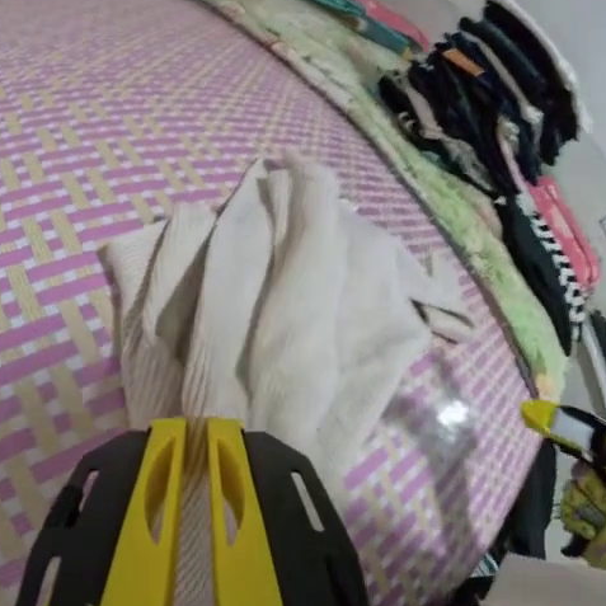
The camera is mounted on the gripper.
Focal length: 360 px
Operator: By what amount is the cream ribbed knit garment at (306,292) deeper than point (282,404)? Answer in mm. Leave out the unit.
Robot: 38
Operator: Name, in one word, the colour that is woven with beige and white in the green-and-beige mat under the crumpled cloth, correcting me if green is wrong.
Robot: Purple
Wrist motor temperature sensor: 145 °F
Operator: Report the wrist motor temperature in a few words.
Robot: 145 °F
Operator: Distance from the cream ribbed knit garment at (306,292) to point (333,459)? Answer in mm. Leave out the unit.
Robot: 94
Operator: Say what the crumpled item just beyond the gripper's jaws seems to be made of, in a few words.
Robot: Ribbed knit fabric
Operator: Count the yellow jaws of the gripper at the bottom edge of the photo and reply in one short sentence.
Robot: There are two yellow jaws.
